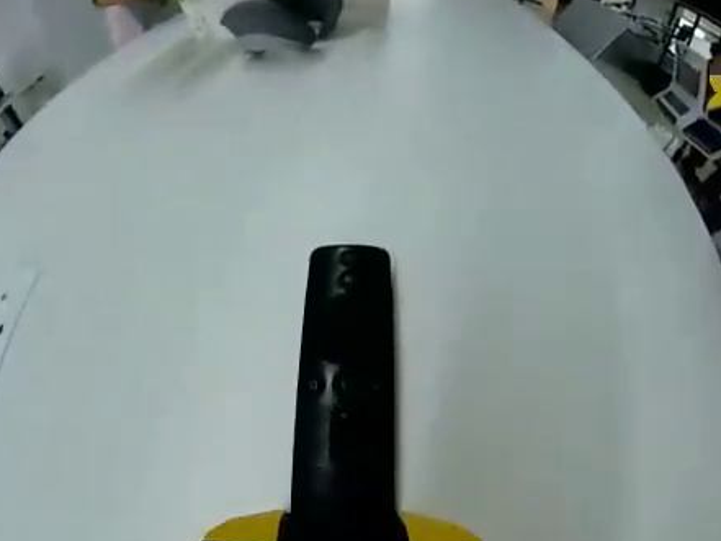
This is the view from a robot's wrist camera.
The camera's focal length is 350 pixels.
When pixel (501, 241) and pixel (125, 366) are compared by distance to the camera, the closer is pixel (125, 366).
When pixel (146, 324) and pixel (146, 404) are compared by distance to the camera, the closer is pixel (146, 404).
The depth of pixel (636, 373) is 14 cm.
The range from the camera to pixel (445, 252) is 18 cm.
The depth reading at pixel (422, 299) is 17 cm.
